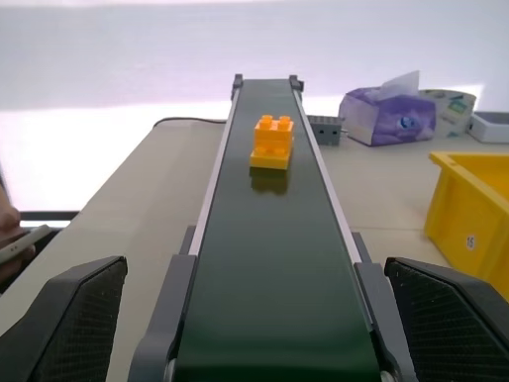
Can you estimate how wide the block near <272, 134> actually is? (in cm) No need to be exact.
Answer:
About 3cm, judging by the image.
